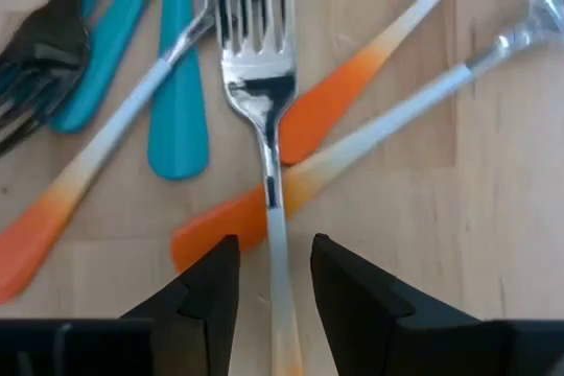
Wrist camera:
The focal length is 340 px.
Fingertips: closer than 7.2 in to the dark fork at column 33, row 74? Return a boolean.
True
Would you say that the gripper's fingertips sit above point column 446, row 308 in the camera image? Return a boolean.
True.
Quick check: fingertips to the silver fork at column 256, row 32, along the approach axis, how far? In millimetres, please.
28 mm.
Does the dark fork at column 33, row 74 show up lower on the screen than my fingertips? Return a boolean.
False.
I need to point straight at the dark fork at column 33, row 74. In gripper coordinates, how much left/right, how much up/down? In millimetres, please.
Left: 78 mm, up: 52 mm.
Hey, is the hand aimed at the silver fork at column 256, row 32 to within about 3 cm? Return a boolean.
False
